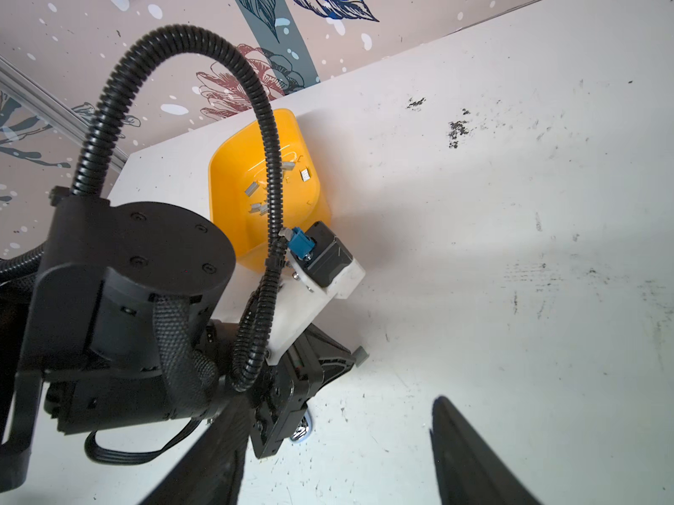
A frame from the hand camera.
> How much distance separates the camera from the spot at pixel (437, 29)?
50.1 centimeters
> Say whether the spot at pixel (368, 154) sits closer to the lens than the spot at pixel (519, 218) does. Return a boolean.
false
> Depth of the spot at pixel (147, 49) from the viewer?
11.5 centimeters
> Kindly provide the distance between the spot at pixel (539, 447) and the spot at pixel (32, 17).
98.0 centimeters
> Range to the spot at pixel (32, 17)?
54.0 centimeters
